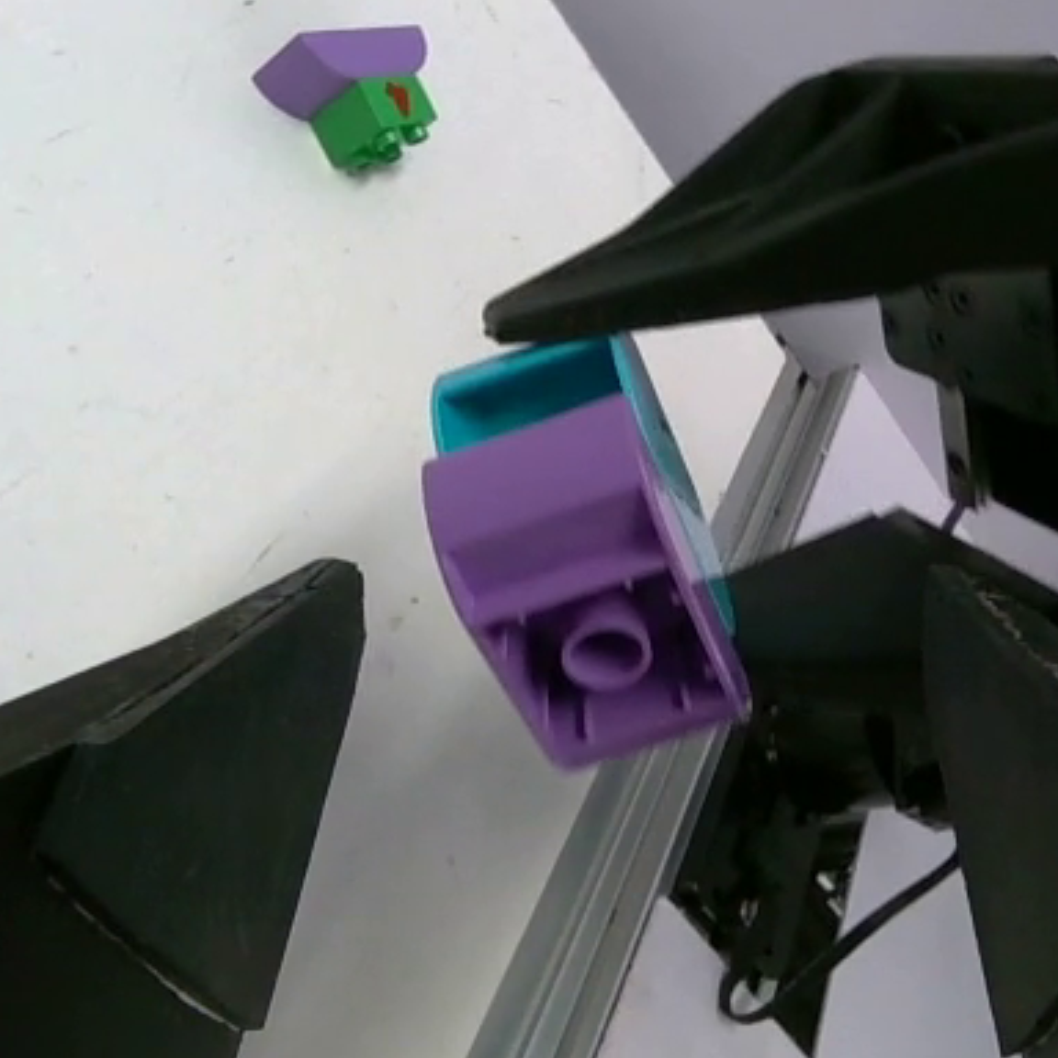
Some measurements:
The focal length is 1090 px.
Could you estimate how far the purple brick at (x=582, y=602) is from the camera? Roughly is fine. 17 cm.
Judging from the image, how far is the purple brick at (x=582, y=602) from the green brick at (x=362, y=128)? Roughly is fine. 28 cm.
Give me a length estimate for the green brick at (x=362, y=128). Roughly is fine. 4 cm.
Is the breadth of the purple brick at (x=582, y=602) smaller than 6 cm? Yes.
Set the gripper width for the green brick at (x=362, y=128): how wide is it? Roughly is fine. 3 cm.
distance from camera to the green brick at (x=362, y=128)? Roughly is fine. 40 cm.
